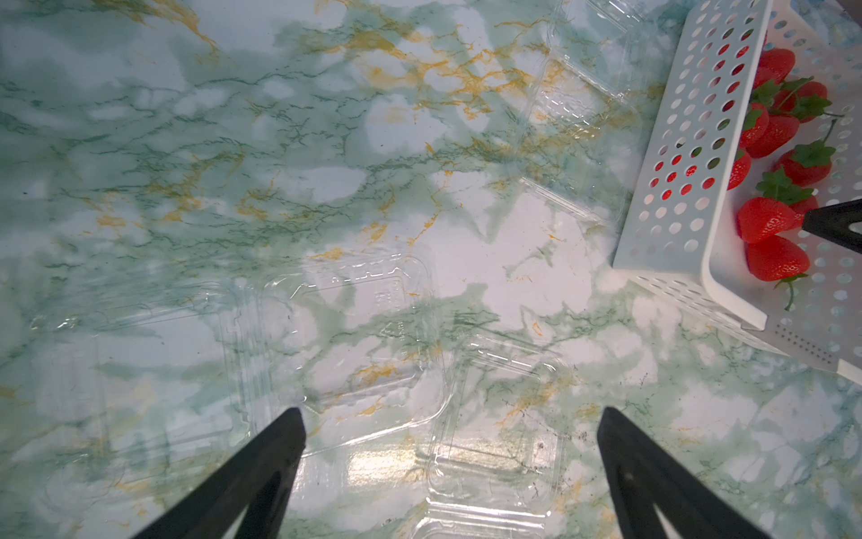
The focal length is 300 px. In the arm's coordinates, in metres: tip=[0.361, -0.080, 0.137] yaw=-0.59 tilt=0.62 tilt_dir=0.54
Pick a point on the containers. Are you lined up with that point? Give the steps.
Containers: pixel (363, 336)
Spot straight below the gripper: (393, 345)
Error right in the picture ≈ -0.020 m
Error up in the picture ≈ 0.007 m
Picture right, in the arm's axes = (cos(yaw), sin(yaw)) = (cos(-0.59), sin(-0.59)) = (0.831, -0.556)
Picture up, in the arm's axes = (-sin(yaw), cos(yaw)) = (0.556, 0.831)
Move = error right · picture right + error up · picture up = -0.020 · (0.831, -0.556) + 0.007 · (0.556, 0.831) = (-0.013, 0.017) m
New position = tip + move = (0.361, -0.080) + (-0.013, 0.017) = (0.348, -0.063) m
Distance to move = √((-0.013)² + 0.017²) = 0.021 m
Lined up (within 0.02 m)? 0.021 ≥ 0.02, so no
